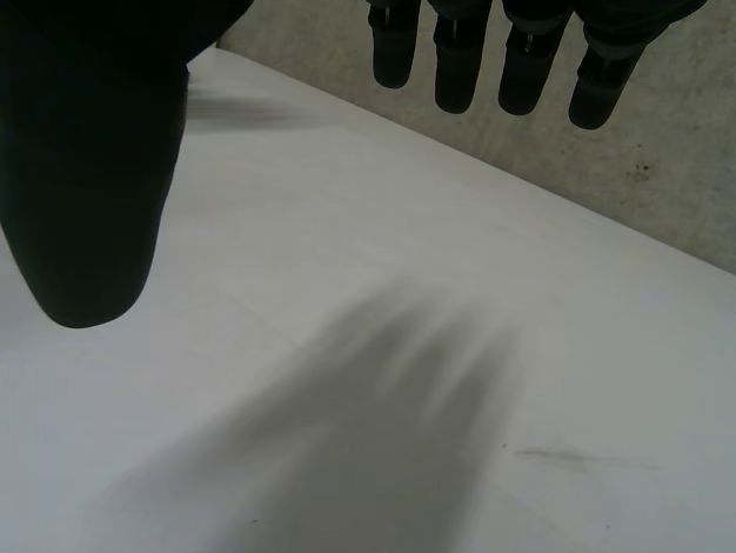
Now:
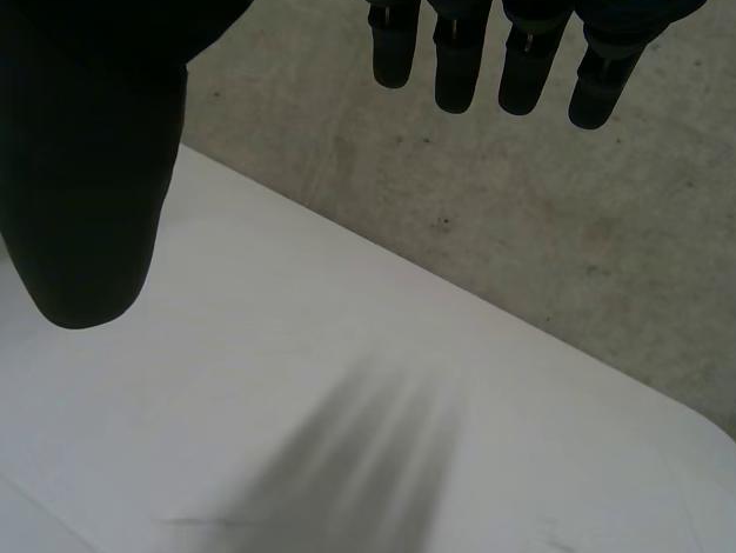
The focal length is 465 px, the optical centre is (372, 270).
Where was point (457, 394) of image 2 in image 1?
[714, 351]
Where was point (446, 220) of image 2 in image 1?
[645, 167]
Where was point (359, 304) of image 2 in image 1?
[575, 255]
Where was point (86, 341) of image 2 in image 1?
[368, 283]
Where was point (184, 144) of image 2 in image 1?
[349, 102]
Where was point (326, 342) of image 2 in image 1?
[565, 292]
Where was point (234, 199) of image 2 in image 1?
[417, 153]
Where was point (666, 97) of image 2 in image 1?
out of view
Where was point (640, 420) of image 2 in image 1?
out of view
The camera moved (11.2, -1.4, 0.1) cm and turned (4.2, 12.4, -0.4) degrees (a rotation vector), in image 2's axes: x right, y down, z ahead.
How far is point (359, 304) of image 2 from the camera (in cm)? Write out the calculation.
Same point in image 1: (575, 255)
Lens distortion: small
Without the rotation = (575, 255) rotated by (-4.2, -12.4, 0.4) degrees = (464, 290)
Shift in x = 464 - 359 = 105 px
Pixels from centre = 464 - 372 = 92 px
Depth = (focal length * move right - pixels from centre * move ahead) / shift = (465 * 11.2 - 92 * 0.1) / 105 = (5208 - 9.2) / 105 = 5198.8 / 105 = 49.5 cm
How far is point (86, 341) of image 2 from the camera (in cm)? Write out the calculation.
Same point in image 1: (368, 283)
Lens distortion: small
Without the rotation = (368, 283) rotated by (-4.2, -12.4, 0.4) degrees = (265, 318)
Shift in x = 265 - 86 = 179 px
Pixels from centre = 265 - 372 = -107 px
Depth = (focal length * move right - pixels from centre * move ahead) / shift = (465 * 11.2 - (-107) * 0.1) / 179 = (5208 - (-10.7)) / 179 = 5218.7 / 179 = 29.2 cm
